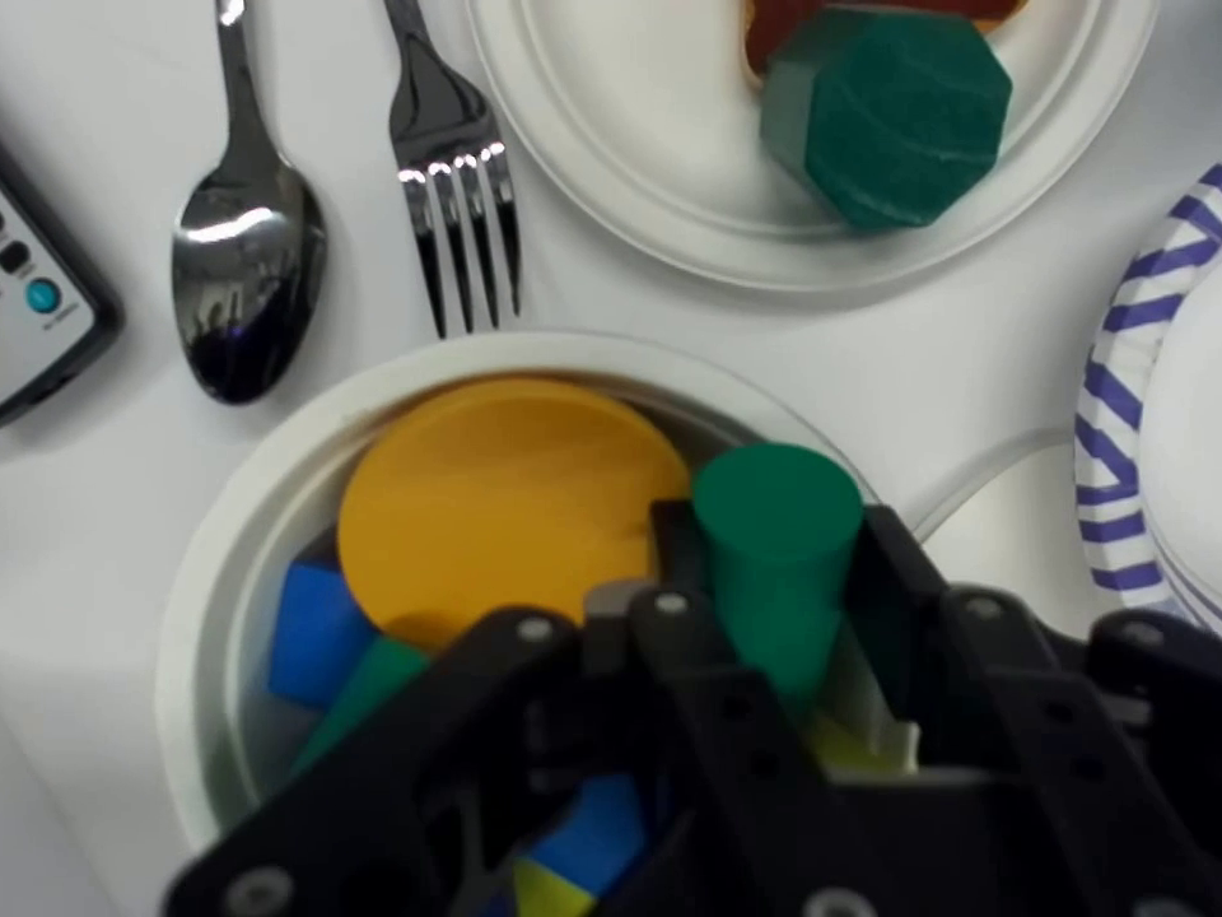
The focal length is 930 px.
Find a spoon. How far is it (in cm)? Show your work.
Location: (251, 266)
Opposite edges: (193, 194), (323, 218)
Span in the image = √((323 − 193)² + (218 − 194)²) = 132 px
Actual span ≈ 2.9 cm
Distance from the camera = focal length × actual span / span in the image = 930 × 2.9 / 132 = 20.4 cm
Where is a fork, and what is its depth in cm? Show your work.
Location: (452, 167)
Opposite edges: (395, 173), (505, 151)
Span in the image = √((505 − 395)² + (173 − 151)²) = 112 px
Actual span ≈ 2.5 cm
Distance from the camera = focal length × actual span / span in the image = 930 × 2.5 / 112 = 20.8 cm
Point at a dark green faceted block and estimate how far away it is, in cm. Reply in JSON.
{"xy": [899, 120], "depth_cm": 16.8}
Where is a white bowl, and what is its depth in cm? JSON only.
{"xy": [191, 674], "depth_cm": 18.2}
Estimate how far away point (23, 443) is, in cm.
23.4
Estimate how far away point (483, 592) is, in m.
0.183
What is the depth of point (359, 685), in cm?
18.4
